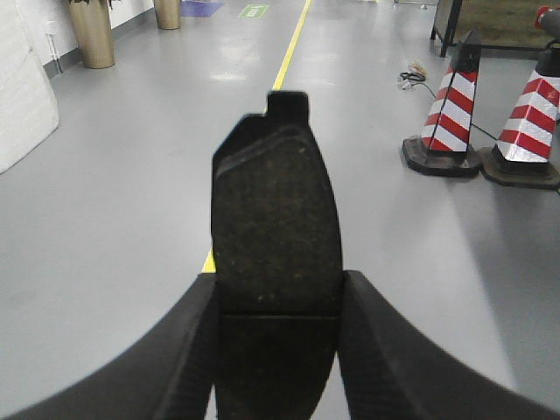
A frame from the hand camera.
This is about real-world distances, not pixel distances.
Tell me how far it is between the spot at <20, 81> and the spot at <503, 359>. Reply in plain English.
The actual distance between the spot at <20, 81> and the spot at <503, 359> is close to 8.1 feet.
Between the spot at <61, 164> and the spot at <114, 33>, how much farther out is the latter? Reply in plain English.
The additional distance from the camera to the spot at <114, 33>, beyond the spot at <61, 164>, is 6.1 feet.
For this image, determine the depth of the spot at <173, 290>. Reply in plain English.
The spot at <173, 290> appears at a camera distance of 5.0 feet.
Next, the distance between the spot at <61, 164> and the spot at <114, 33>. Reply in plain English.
The actual distance between the spot at <61, 164> and the spot at <114, 33> is close to 7.8 feet.
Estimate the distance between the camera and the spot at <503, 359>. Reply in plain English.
Along the camera's viewing axis, the spot at <503, 359> is 4.4 feet out.
